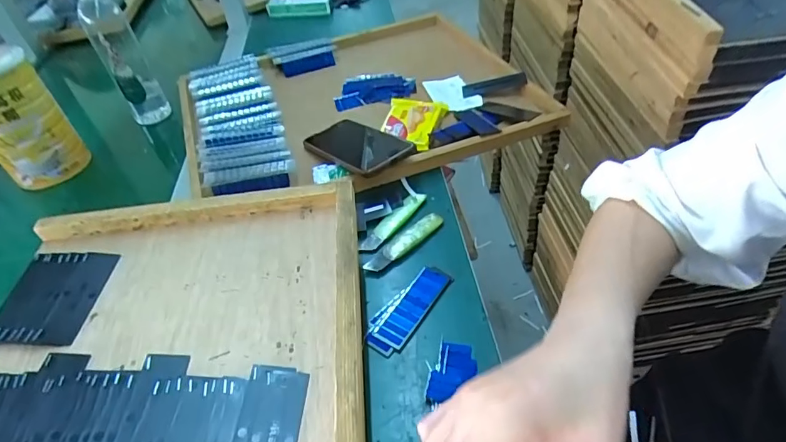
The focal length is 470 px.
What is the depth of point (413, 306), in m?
0.433
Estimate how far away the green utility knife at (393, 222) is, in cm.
51.3
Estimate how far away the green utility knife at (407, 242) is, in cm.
49.0
